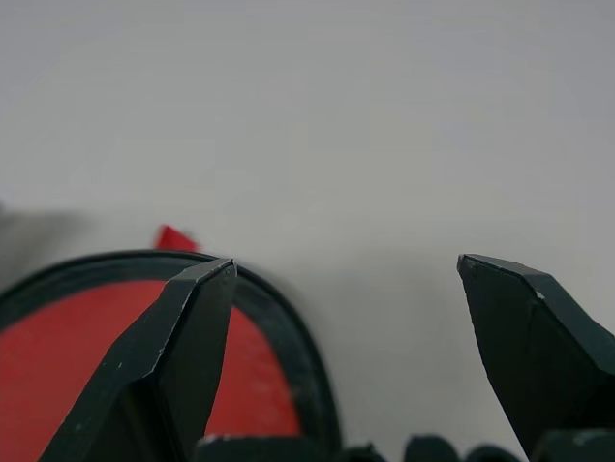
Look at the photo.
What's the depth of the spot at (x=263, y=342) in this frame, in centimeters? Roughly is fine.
16 centimeters.
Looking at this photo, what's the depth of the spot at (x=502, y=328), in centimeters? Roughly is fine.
Roughly 8 centimeters.
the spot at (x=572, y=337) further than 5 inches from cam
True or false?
False.
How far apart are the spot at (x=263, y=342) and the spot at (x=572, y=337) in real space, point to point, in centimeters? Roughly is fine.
It's about 12 centimeters.
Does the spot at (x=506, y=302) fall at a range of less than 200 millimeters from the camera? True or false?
True.
